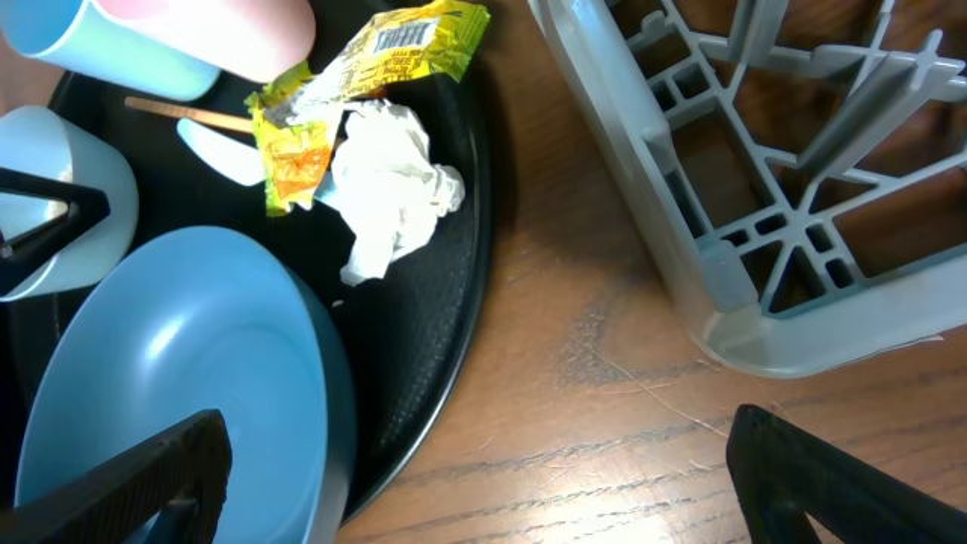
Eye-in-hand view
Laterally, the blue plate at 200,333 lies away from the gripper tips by 16.0 cm to the left.
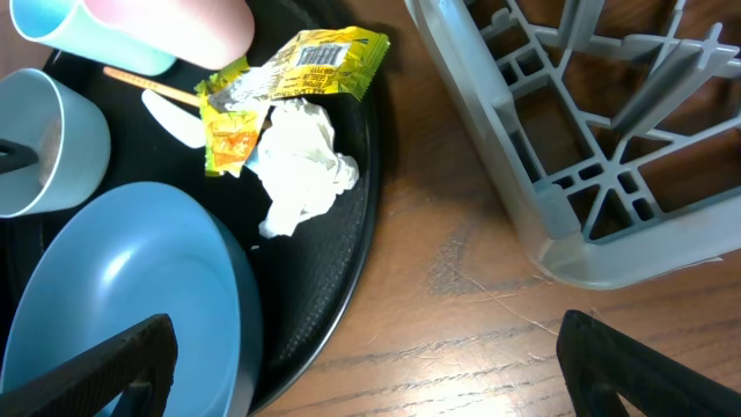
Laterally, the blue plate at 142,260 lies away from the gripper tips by 16.9 cm to the left.
